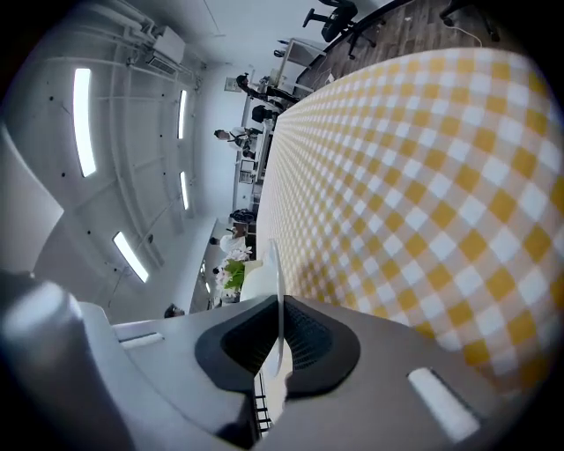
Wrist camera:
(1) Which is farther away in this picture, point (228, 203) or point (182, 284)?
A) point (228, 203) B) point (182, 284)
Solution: A) point (228, 203)
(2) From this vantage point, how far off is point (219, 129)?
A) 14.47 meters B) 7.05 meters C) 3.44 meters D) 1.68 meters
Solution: C) 3.44 meters
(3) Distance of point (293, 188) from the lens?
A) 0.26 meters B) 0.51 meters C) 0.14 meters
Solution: A) 0.26 meters
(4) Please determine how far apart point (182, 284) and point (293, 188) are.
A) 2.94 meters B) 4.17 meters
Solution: B) 4.17 meters
